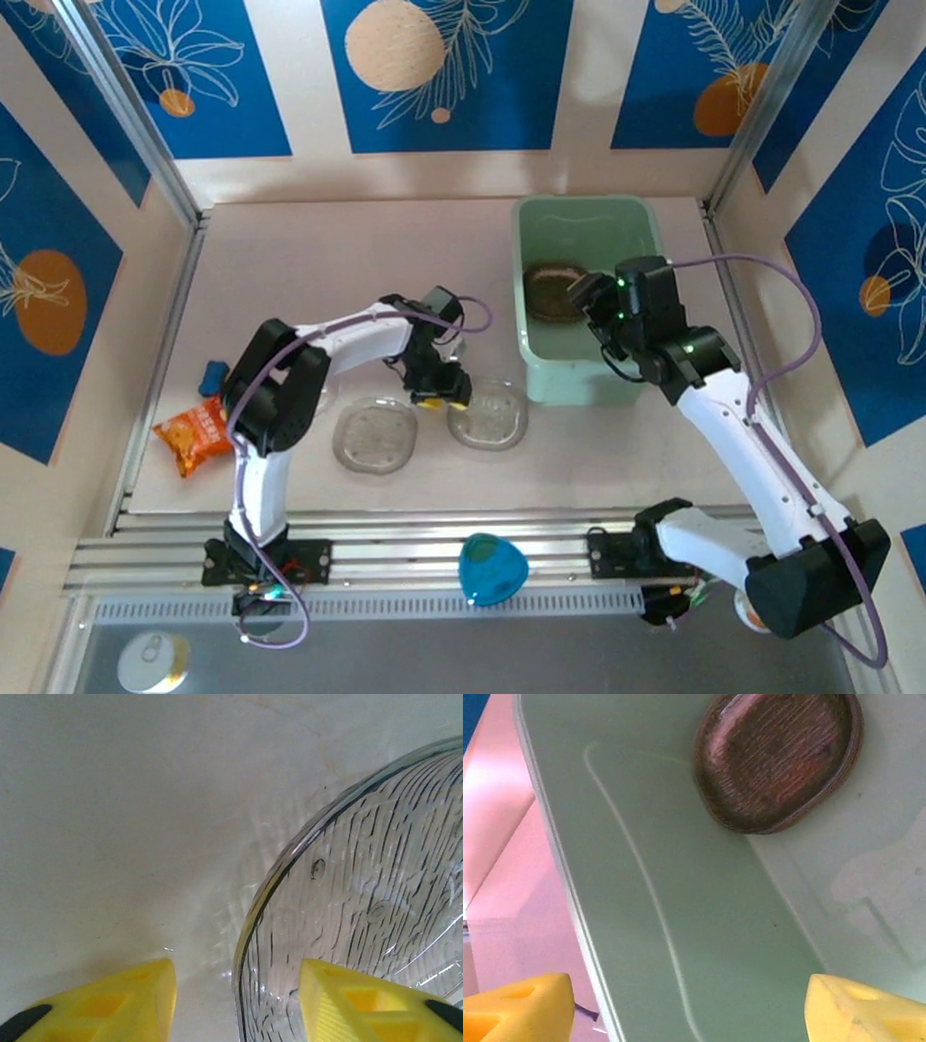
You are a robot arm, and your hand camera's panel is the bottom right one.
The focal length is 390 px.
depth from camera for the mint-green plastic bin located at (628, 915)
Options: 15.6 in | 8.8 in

8.8 in

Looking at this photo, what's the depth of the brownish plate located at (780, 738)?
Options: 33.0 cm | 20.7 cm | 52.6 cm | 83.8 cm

33.0 cm

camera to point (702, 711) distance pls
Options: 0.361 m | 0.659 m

0.361 m

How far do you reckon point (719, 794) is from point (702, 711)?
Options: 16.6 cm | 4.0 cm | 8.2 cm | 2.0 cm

8.2 cm

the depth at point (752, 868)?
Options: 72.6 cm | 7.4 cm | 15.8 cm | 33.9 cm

33.9 cm

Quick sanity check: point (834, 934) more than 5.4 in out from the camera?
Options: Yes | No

Yes

